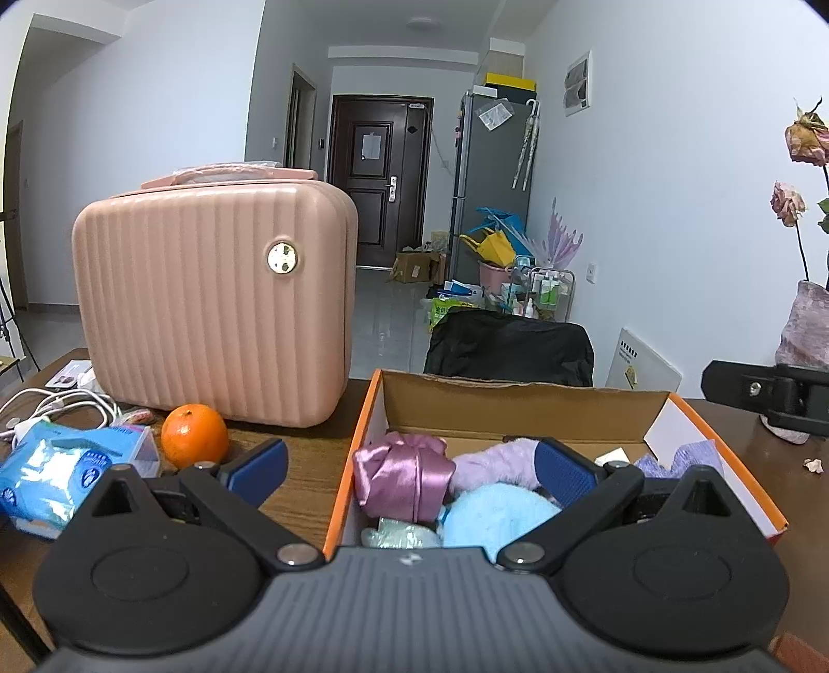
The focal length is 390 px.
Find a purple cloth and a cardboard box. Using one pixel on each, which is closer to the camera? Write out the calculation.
Purple cloth: at (404, 473), depth ≈ 21.7 cm
Cardboard box: at (597, 421), depth ≈ 37.6 cm
Compare the depths: 21.7 < 37.6
Answer: purple cloth
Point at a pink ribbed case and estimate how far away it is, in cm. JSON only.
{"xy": [188, 311], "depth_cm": 30.6}
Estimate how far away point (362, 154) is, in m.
4.11
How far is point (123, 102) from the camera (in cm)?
185.7
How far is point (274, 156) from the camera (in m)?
2.68
